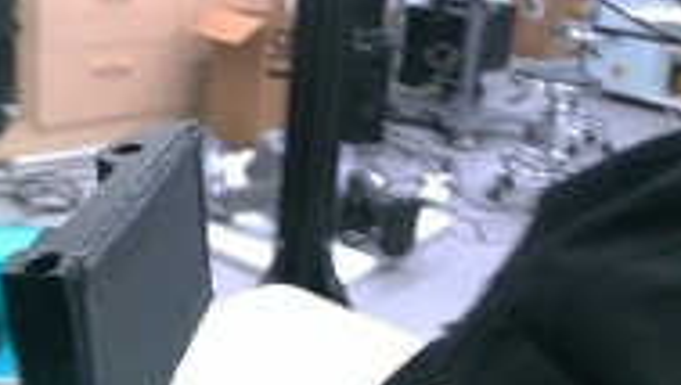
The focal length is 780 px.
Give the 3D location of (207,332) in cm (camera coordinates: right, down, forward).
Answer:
(-10.4, 11.0, 63.4)

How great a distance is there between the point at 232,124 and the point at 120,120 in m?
0.430

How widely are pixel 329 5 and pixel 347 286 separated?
101.9 cm

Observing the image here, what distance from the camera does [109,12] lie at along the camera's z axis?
2.913 metres

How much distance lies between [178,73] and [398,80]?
1.232 m

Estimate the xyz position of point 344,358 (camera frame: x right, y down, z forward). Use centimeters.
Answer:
(0.4, 12.7, 61.6)

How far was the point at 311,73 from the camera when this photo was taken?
1334 mm

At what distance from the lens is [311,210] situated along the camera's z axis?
4.611 feet

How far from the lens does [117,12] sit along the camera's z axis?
2929 millimetres

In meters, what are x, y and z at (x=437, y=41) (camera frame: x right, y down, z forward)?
(0.486, -0.754, 3.832)

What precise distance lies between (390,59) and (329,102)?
86.11 inches

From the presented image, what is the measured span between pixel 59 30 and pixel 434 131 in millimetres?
1716

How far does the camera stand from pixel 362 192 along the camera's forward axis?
225.8 cm

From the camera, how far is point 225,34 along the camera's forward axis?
296.8 centimetres

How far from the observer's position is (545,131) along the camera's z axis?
3.437m

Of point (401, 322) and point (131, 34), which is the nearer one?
point (401, 322)

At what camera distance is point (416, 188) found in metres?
2.844

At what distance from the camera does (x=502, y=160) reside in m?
3.139

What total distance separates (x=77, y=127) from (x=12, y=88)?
283 millimetres
